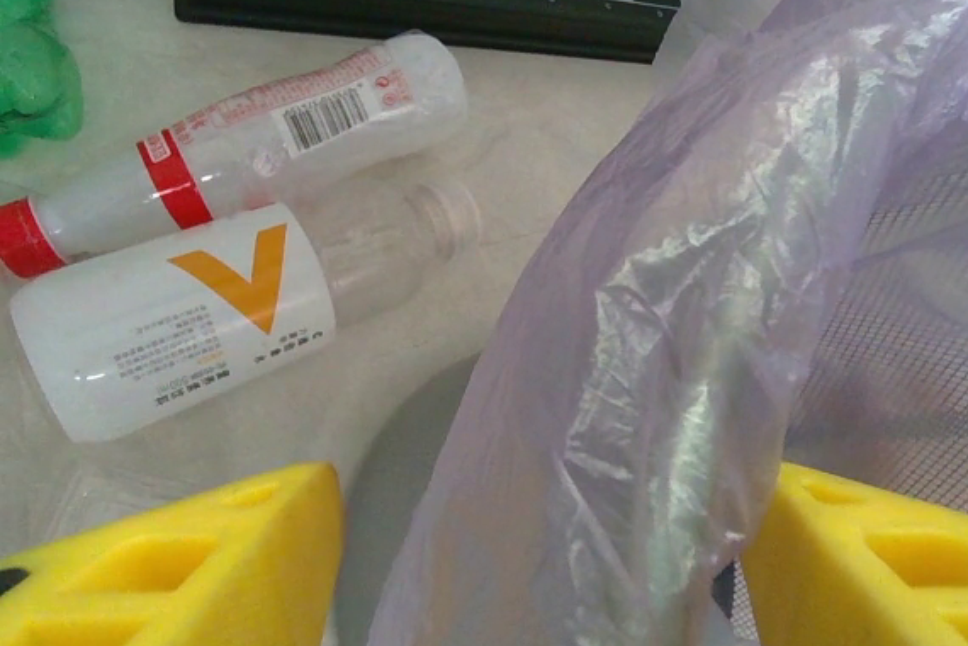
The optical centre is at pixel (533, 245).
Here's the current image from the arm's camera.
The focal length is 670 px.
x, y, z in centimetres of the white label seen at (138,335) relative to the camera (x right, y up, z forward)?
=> (-13.8, -3.1, 23.0)
